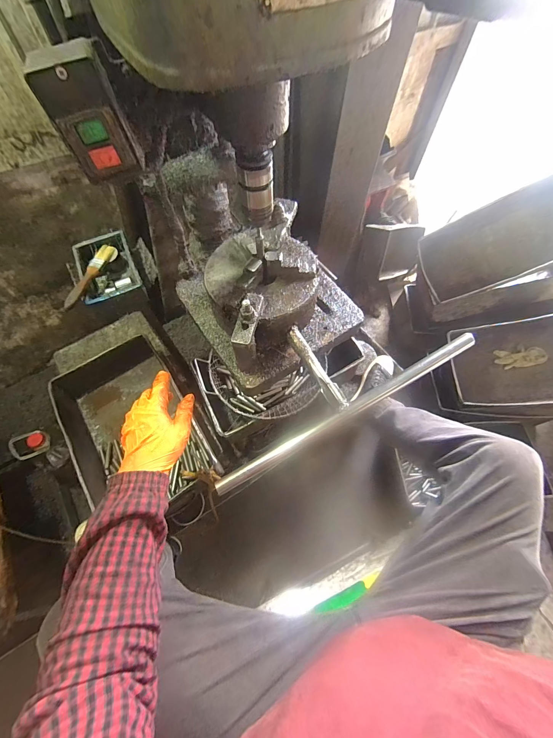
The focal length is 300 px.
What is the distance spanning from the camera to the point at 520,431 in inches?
50.05

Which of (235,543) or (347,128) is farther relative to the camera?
(235,543)

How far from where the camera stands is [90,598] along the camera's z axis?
324 mm

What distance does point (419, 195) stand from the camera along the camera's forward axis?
2025mm

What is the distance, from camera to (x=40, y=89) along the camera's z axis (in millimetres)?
241

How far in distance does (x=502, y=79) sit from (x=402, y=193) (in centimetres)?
56.3

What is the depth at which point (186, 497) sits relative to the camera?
70.3 centimetres

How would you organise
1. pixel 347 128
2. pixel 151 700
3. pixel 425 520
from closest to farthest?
pixel 151 700
pixel 425 520
pixel 347 128

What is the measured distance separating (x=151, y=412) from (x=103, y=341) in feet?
2.27

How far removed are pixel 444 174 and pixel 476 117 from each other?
1.014 ft

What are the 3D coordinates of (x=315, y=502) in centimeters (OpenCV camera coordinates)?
(16.5, 56.7, 128.6)

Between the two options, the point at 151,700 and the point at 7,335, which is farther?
the point at 7,335

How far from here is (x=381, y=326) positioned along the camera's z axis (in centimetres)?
180.0

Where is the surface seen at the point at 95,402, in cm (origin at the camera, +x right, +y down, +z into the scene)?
(-54.4, 10.1, 90.5)

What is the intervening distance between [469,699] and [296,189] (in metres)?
1.61

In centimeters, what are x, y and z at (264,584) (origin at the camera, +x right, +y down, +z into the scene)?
(-4.6, 85.6, 120.2)

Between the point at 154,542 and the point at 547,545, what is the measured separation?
1.65 m

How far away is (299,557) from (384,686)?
1064 millimetres

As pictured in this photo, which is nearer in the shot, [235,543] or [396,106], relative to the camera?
[235,543]

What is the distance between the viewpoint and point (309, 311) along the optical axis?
522 millimetres

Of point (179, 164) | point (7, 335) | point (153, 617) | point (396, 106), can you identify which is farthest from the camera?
point (396, 106)

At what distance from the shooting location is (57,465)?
3.763ft

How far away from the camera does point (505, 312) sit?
56.42 inches
